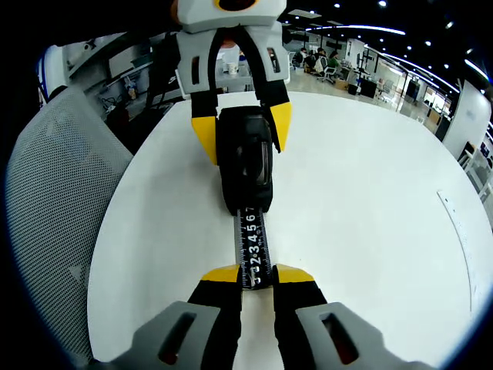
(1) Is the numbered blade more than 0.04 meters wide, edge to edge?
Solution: No.
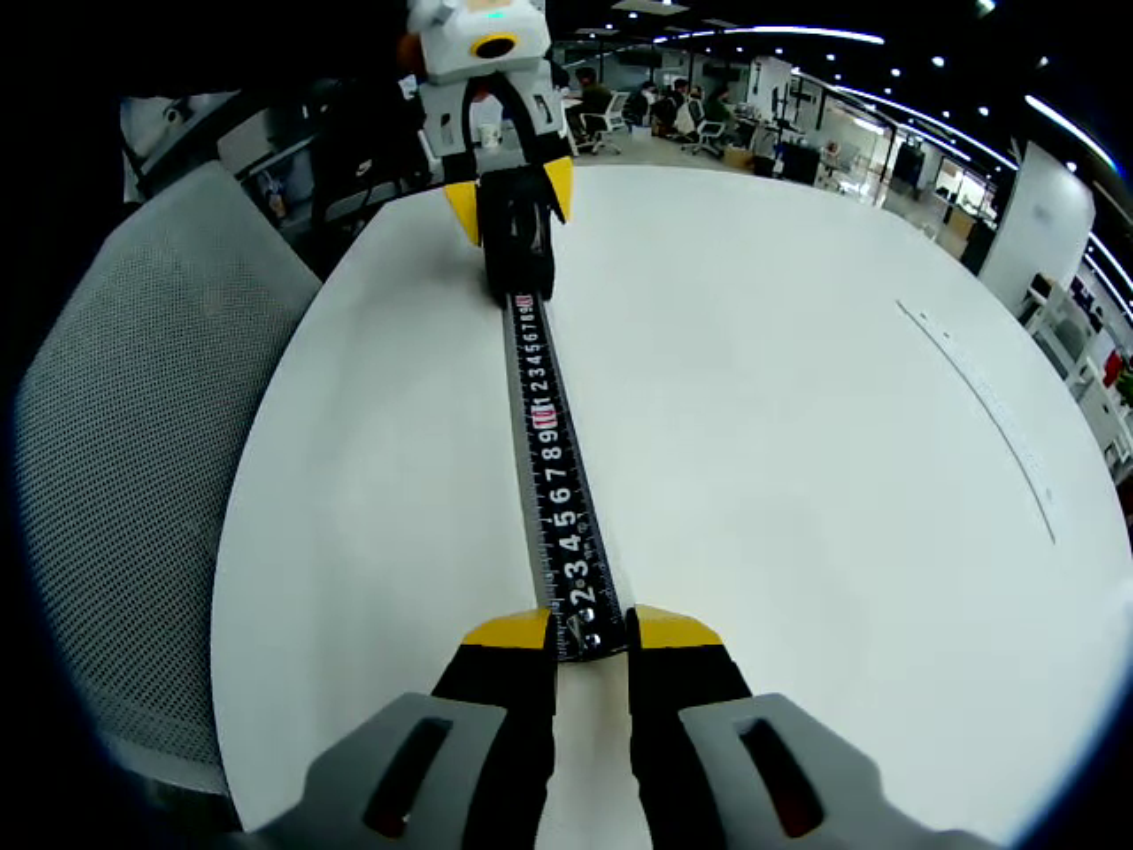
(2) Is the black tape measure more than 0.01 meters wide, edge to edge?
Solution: Yes.
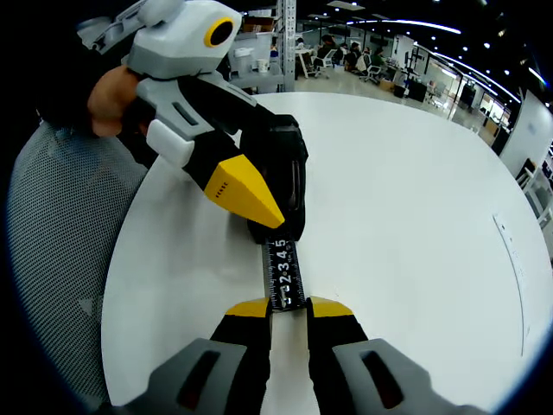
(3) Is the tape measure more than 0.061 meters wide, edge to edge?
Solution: No.
